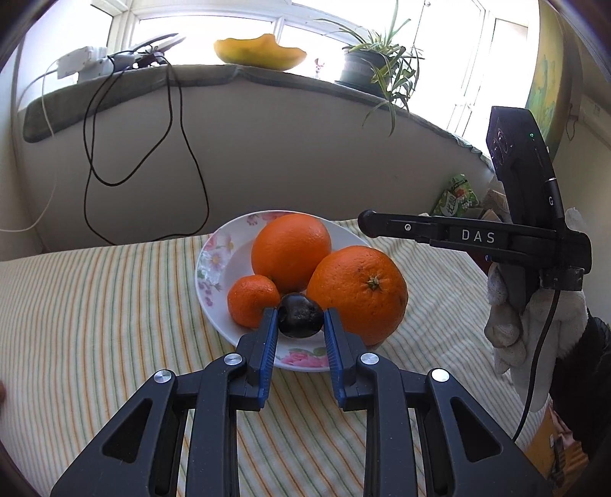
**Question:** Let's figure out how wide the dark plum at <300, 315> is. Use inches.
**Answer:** 0.9 in.

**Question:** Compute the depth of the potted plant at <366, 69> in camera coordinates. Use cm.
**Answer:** 38.5 cm.

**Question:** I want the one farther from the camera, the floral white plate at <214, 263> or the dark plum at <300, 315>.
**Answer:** The floral white plate.

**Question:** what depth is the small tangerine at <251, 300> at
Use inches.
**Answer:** 5.9 in.

